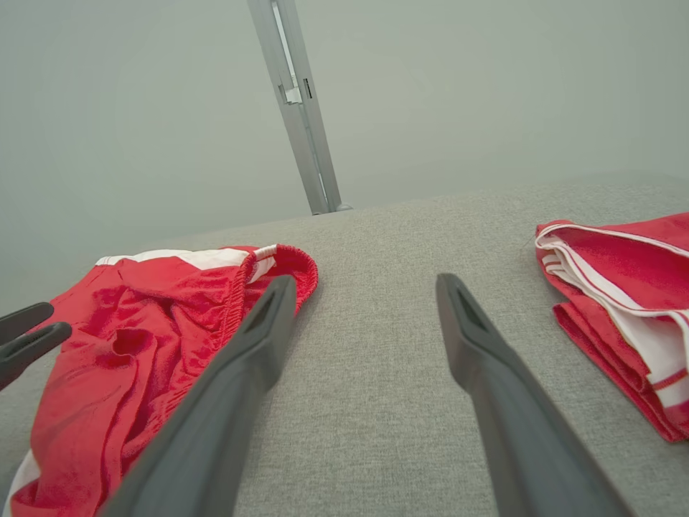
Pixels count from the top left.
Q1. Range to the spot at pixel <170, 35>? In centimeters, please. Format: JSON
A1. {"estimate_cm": 62.0}

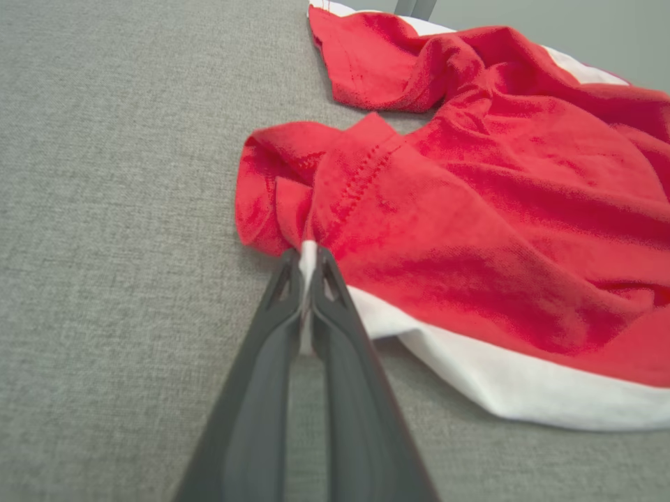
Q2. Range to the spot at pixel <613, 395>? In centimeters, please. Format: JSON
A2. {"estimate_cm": 12.0}

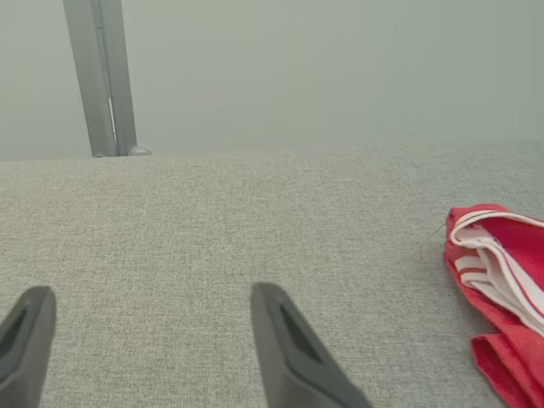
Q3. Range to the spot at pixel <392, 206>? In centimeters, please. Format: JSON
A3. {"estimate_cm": 34.5}

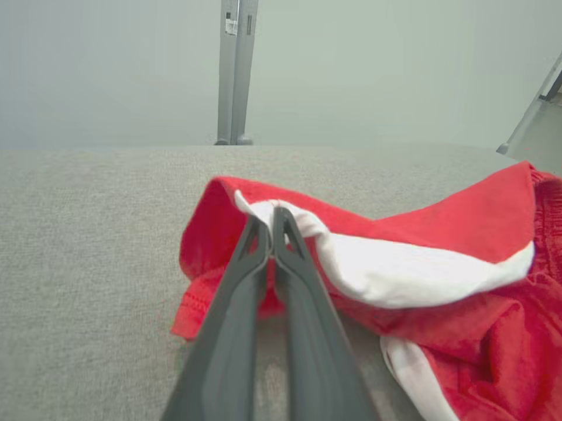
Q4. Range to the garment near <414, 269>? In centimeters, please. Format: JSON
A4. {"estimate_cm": 11.8}

